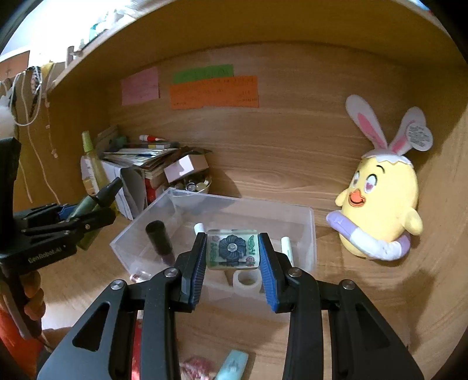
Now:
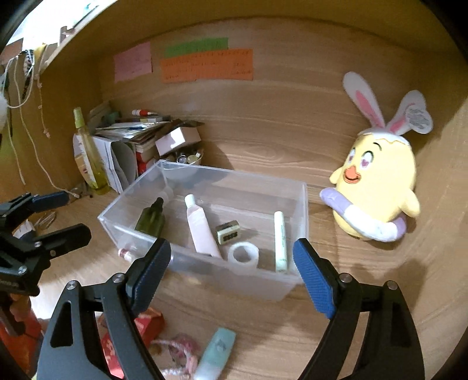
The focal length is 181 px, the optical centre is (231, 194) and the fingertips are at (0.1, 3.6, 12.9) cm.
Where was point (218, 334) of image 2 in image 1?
[231, 356]
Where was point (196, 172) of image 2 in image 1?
[204, 199]
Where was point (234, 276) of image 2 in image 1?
[240, 299]
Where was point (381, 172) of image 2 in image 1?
[385, 194]
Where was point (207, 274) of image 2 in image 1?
[217, 299]
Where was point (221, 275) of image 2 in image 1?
[229, 300]
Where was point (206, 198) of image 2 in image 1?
[214, 225]
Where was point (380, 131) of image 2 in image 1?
[382, 153]
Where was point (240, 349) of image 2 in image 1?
[253, 369]
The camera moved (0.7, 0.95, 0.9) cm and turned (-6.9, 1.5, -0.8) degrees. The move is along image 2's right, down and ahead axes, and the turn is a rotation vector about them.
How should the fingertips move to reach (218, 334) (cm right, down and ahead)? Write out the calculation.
Same point in image 1: (231, 356)
Lens distortion: too large to triangulate
Estimated depth ≈ 14.9 cm
Right of the camera ≈ -1.3 cm
Down from the camera ≈ 14.9 cm
From the fingertips = (right, down, depth) − fingertips = (-1.3, 14.9, 14.9) − (0.1, 3.6, 12.9) = (-1.4, 11.3, 2.0) cm
Between the fingers? no
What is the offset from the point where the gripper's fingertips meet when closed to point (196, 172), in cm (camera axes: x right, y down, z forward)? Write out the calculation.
Same point in image 1: (204, 199)
Lens distortion: small
Corrected for the turn = (204, 199) rotated by (6.9, -1.5, 0.8) degrees = (199, 177)
Shift in y = 177 − 172 = 5 px, too small to triangulate
Estimated depth ≈ 30.3 cm
Right of the camera = (x − centre x) × depth ÷ focal length = (196 − 231) × 30.3 ÷ 181 = -5.9 cm
Down from the camera = (y − centre y) × depth ÷ focal length = (172 − 194) × 30.3 ÷ 181 = -3.7 cm
From the fingertips = (right, down, depth) − fingertips = (-5.9, -3.7, 30.3) − (0.1, 3.6, 12.9) = (-6.0, -7.3, 17.4) cm
Between the fingers? no
